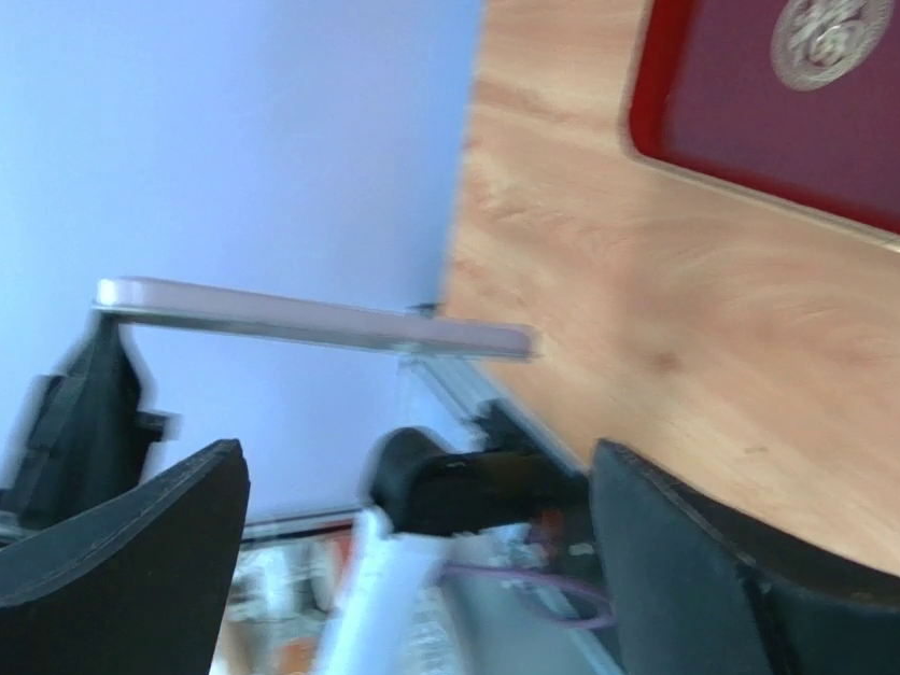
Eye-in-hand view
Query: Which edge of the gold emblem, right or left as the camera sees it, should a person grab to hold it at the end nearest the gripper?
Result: Left
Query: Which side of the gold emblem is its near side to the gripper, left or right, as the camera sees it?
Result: Left
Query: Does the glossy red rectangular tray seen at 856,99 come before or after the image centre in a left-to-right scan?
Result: After
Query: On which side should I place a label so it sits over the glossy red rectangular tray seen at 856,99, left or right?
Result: Right
